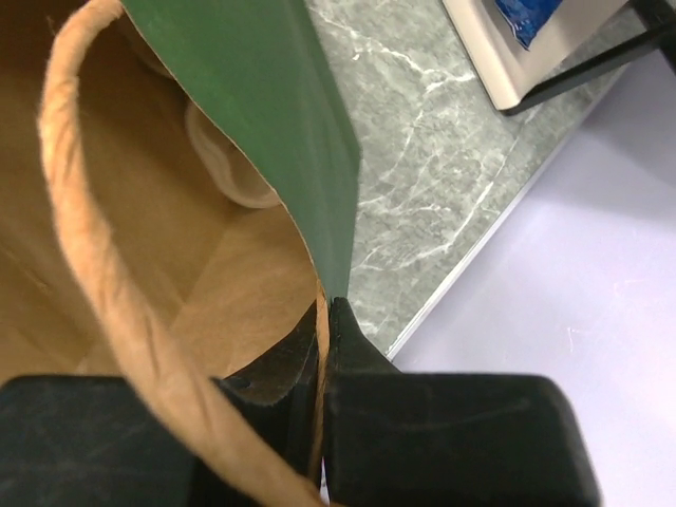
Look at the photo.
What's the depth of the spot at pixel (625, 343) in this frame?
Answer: ~38.3 cm.
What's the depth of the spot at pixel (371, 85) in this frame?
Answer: ~40.9 cm.
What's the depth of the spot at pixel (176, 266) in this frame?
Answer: ~26.6 cm.
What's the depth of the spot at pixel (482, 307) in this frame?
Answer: ~52.0 cm.
